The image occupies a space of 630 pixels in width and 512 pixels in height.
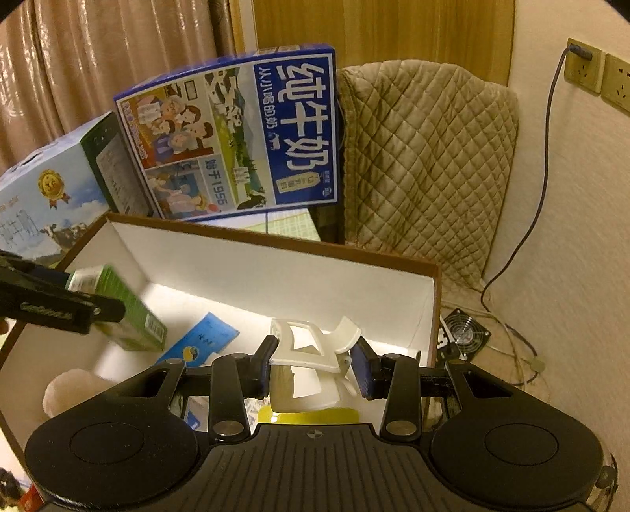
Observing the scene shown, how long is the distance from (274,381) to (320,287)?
122 millimetres

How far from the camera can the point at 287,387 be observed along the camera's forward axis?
12.3 cm

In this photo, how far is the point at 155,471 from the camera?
1.56 inches

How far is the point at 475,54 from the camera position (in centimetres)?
38.0

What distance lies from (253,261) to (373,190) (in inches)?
11.85

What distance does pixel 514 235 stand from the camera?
57.8cm

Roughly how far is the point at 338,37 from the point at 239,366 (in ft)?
1.491

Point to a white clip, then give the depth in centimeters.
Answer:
[311, 347], 13.5 centimeters

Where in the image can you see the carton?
(130, 311)

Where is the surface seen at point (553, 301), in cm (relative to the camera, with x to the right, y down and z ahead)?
(52.4, 6.2, 48.9)

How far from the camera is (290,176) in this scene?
384 mm

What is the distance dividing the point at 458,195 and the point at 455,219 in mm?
56

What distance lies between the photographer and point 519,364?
1.788 feet

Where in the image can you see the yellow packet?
(307, 416)

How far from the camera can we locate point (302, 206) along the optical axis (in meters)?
0.424

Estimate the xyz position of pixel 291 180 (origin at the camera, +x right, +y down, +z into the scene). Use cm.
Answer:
(-3.1, -12.6, 39.0)

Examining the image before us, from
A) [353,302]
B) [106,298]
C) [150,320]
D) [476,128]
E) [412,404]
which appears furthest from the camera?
[476,128]

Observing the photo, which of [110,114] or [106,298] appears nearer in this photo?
[106,298]

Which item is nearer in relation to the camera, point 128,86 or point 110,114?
point 110,114

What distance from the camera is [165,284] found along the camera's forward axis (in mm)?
337
